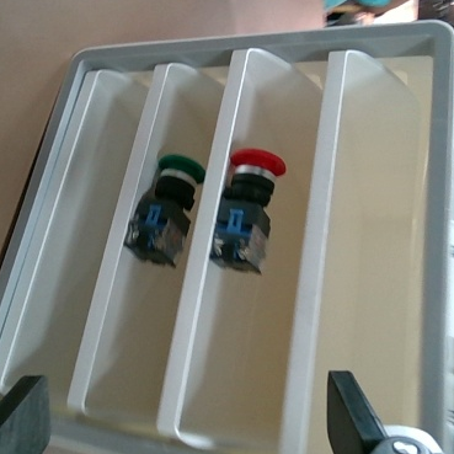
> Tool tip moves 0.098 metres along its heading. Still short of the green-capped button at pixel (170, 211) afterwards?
Yes.
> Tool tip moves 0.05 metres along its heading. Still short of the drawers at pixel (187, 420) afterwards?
Yes.
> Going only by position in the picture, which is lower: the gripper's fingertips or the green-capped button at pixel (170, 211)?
The gripper's fingertips.
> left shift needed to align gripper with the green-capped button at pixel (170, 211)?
Yes.
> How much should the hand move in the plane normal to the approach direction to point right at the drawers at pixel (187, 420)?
Left: 0.008 metres and down: 0.068 metres.
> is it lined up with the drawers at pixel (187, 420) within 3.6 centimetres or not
No.
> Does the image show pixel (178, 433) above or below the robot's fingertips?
Below.
